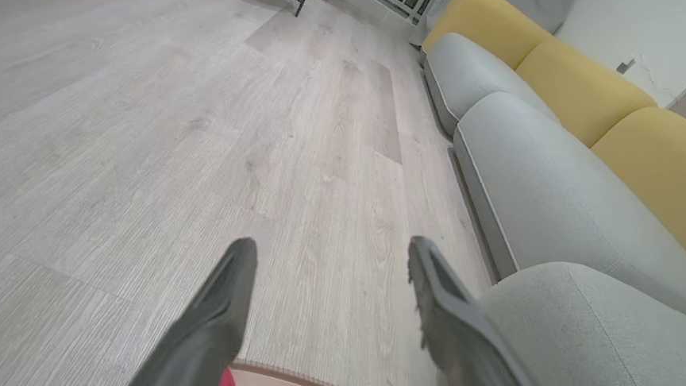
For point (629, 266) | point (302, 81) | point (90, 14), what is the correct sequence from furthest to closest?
point (302, 81)
point (90, 14)
point (629, 266)

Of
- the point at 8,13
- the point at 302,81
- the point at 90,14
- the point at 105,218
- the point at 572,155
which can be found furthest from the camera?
the point at 302,81

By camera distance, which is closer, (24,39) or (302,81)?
(24,39)

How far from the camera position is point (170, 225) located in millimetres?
726

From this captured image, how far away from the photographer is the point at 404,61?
2.83 m

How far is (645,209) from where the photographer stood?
1206 mm

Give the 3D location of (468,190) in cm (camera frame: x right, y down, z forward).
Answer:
(52.5, -1.3, 162.5)

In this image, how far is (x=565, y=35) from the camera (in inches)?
122.23

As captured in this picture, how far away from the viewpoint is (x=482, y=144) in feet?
5.11

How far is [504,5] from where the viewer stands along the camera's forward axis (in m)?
2.73

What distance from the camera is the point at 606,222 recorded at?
3.126 feet

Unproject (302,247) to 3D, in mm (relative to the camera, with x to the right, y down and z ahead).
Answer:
(-91, 122, 868)

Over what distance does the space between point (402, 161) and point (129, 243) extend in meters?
1.06

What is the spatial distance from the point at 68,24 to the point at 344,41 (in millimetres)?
1617

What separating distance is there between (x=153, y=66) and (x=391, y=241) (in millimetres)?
836

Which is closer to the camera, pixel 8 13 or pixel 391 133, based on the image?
pixel 8 13

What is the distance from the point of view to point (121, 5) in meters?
1.28

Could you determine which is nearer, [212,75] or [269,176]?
[269,176]

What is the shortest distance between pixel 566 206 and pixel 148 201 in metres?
1.01

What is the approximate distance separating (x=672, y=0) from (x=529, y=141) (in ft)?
6.16

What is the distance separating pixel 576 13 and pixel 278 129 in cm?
306.3

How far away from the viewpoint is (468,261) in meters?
1.18

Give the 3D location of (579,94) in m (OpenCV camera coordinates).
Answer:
(1.279, -0.534, 2.092)
